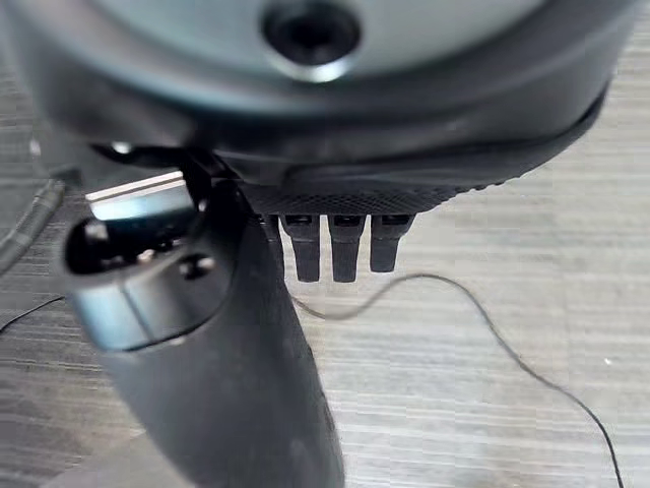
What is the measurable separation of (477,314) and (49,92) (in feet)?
2.216

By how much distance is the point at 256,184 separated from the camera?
72 mm

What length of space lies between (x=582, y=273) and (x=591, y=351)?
0.144 metres

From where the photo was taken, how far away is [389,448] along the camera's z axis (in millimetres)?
601

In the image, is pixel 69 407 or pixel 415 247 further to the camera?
pixel 69 407

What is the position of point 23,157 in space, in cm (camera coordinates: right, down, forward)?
(-84.0, -27.2, 84.7)

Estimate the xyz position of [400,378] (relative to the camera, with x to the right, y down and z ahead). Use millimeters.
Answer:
(153, 249, 616)

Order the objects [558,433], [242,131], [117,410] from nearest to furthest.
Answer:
[242,131] < [558,433] < [117,410]

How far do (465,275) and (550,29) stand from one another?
63.2cm

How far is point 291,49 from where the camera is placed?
0.163ft

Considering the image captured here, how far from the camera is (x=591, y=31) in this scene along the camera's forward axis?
0.156 feet

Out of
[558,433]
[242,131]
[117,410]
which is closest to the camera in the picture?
[242,131]

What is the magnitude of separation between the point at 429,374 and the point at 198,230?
2.120ft

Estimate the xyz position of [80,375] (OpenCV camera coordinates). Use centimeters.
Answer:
(-59.5, 29.5, 74.6)

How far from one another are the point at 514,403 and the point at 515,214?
0.365m

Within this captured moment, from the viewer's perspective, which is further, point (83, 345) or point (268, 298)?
point (83, 345)

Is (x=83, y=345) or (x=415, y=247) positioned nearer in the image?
(x=415, y=247)

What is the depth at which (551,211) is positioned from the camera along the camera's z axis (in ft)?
2.007

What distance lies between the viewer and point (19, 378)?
0.778 m

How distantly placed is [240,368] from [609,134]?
0.848 metres

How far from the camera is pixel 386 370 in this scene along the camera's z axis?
623 mm

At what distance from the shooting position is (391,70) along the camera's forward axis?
0.050 metres

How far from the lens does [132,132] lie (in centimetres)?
5.2
